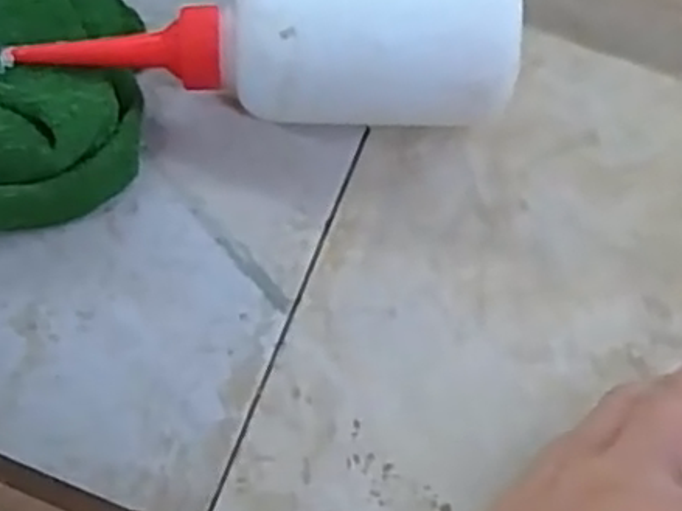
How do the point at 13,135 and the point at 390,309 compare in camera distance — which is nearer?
the point at 13,135

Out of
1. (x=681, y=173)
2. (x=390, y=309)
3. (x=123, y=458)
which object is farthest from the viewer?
(x=681, y=173)

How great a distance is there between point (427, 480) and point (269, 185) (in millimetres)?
121

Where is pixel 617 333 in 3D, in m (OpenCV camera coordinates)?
(0.095, 0.028, 0.350)

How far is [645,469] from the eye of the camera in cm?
28.6

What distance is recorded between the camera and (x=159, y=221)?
0.345 meters

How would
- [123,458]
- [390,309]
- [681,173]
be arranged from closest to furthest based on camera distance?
1. [123,458]
2. [390,309]
3. [681,173]

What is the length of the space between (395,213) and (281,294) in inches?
2.12

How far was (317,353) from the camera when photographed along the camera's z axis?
0.333m

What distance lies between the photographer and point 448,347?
0.342m

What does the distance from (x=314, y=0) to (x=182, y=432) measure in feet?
0.499

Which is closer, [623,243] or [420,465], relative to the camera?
[420,465]

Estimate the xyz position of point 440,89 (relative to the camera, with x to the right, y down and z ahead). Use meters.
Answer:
(0.033, -0.057, 0.340)

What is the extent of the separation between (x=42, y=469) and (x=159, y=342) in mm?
59

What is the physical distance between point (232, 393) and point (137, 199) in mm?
82

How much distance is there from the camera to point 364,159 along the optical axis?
0.366m

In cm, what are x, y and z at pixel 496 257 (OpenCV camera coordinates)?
(5.5, 0.1, 35.8)

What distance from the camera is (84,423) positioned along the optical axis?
0.310 m

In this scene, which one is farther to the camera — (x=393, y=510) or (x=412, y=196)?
(x=412, y=196)

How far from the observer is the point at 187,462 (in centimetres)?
31.3

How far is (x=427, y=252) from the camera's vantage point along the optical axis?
35.5 cm

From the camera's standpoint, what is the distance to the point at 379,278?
34.7 cm
